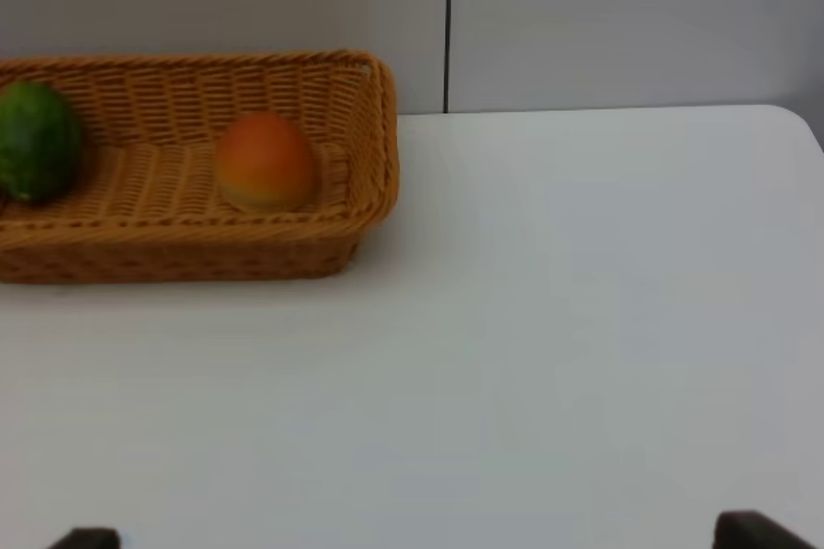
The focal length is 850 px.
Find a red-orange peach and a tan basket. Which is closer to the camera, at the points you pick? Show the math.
Red-orange peach: at (265, 162), depth: about 54.1 cm
Tan basket: at (170, 241), depth: about 48.3 cm
Compare the depths: 48.3 < 54.1
Closer: tan basket
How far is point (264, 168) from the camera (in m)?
0.54
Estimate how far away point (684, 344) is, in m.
0.49
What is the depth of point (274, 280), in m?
0.54
